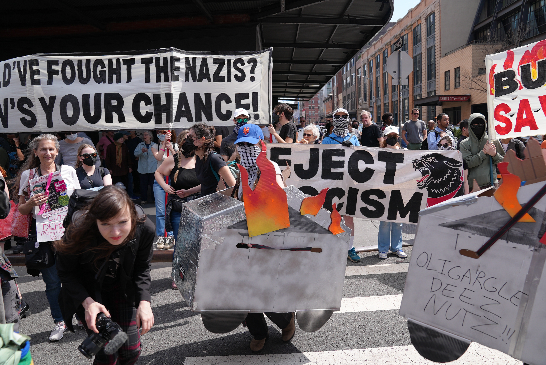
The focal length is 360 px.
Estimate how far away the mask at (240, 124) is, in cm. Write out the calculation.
Edge pixels: (237, 118), (237, 134)
True span ≈ 19.7 cm
Span in pixels = 134 - 118 = 16 px
Distance from the camera = focal length × true span / span in pixels = 360 × 19.7 / 16 = 443.2 cm
